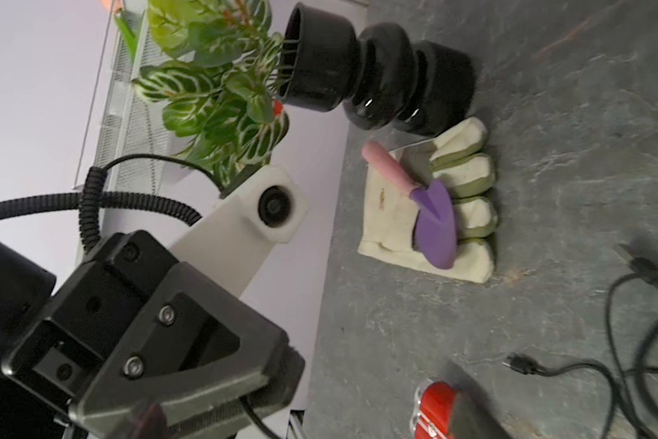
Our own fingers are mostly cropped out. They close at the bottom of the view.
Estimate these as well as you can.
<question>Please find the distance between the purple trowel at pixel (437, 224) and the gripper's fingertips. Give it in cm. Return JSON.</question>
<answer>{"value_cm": 35.1}</answer>
